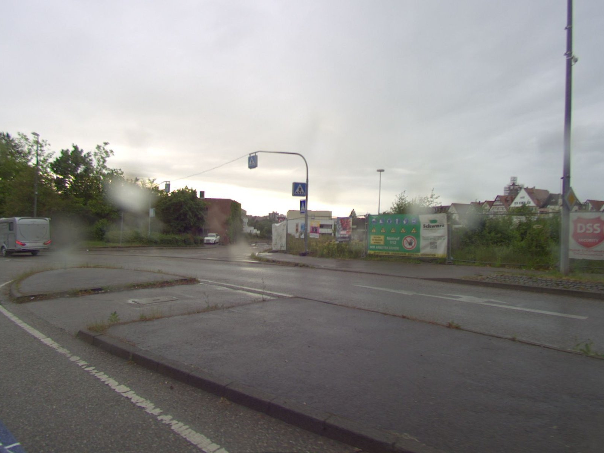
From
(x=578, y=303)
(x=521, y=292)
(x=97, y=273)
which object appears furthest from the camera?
(x=97, y=273)

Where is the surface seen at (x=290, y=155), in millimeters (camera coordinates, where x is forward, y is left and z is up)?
(22001, 669, 4053)

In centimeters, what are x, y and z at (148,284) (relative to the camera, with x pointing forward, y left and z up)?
(971, 404, -147)

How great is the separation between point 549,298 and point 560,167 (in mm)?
3263

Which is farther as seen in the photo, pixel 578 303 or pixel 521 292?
pixel 521 292

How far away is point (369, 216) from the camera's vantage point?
17018mm

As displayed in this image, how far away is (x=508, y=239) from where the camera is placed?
17.2m

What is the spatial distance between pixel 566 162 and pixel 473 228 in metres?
8.40

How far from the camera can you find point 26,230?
24094 millimetres

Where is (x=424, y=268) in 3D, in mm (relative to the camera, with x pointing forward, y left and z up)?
(13340, -4239, -1435)

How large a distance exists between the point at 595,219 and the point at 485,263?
3.49m

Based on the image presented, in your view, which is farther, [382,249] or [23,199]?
[23,199]

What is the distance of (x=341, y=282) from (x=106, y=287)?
6098 mm

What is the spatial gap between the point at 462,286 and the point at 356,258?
24.3 feet

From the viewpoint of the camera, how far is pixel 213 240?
55.6 metres

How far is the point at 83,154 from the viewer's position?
40.4m

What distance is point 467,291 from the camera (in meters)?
9.02

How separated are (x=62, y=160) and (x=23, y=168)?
7.60 meters

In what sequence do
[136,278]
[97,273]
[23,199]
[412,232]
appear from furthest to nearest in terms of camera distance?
1. [23,199]
2. [412,232]
3. [97,273]
4. [136,278]

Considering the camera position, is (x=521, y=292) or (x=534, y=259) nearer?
(x=521, y=292)

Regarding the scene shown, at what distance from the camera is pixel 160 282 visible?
32.4ft

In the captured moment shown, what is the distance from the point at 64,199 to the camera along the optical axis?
40.2m

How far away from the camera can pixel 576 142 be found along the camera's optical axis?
9.22 m
